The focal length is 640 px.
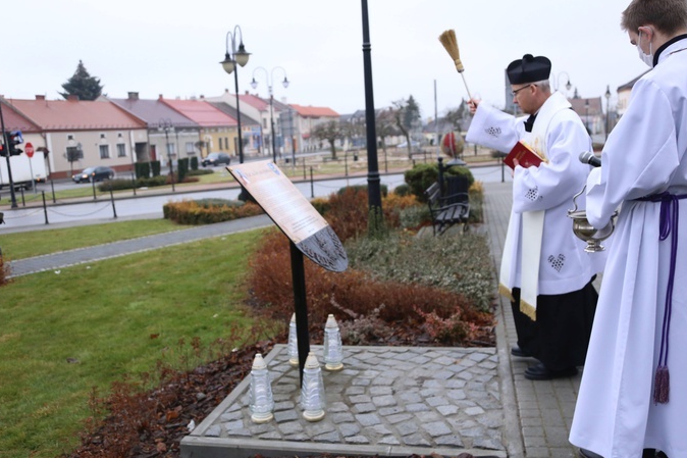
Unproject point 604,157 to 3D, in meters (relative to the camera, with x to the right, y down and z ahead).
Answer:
(1.18, -0.32, 2.88)

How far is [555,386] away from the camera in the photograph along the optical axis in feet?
14.7

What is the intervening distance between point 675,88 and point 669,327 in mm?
1068

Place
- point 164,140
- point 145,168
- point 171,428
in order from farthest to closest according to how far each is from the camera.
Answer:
point 164,140 > point 145,168 > point 171,428

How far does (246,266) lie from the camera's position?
34.0 feet

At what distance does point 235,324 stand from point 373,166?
4157 millimetres

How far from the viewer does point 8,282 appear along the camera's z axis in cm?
1048

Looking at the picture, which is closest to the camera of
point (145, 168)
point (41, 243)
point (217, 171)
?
point (41, 243)

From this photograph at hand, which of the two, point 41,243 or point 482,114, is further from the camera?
point 41,243

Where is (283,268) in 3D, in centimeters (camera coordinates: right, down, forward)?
(-74, 49, 790)

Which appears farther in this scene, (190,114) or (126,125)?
(190,114)

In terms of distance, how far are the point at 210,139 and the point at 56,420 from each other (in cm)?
6927

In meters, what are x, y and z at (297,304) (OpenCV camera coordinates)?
(-0.32, 0.53, 4.42)

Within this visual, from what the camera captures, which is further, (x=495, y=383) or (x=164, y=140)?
(x=164, y=140)

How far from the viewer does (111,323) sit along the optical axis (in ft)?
24.8

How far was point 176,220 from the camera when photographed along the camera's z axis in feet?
63.8

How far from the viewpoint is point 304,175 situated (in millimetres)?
36403

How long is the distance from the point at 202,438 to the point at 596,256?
2923 mm

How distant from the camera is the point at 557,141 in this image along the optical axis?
419 cm

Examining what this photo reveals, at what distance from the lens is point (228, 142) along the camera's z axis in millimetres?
75579

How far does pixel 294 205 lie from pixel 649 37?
2.42 m

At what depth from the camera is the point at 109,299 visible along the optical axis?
8826 millimetres

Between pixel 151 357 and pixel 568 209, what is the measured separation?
163 inches
